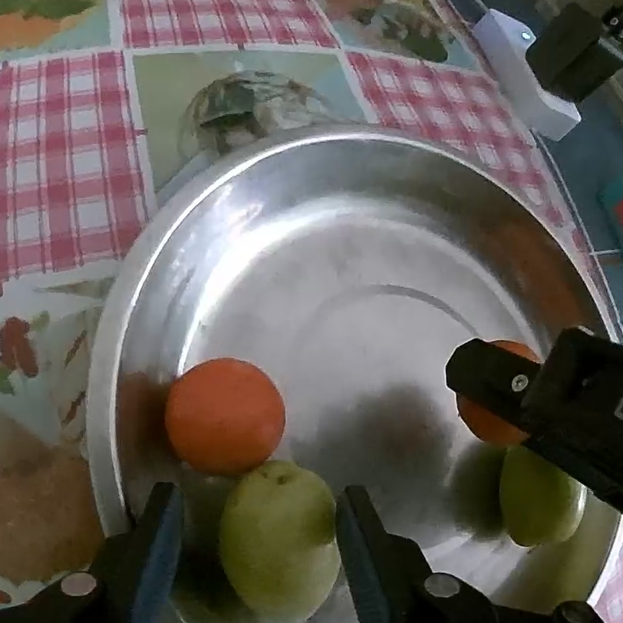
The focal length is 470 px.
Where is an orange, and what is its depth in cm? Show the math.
Location: (222, 413)
Endpoints: (164, 416), (285, 416)
Apparent size = 285 - 164 = 121 px
Real size ≈ 3.6 cm
Depth = focal length × real size / apparent size = 470 × 3.6 / 121 = 14.0 cm
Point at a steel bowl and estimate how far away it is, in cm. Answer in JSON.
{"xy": [247, 230], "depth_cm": 17.1}
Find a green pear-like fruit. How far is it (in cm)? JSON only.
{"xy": [281, 539], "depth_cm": 12.2}
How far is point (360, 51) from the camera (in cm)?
23.1
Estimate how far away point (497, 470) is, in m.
0.185
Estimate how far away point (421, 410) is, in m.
0.184
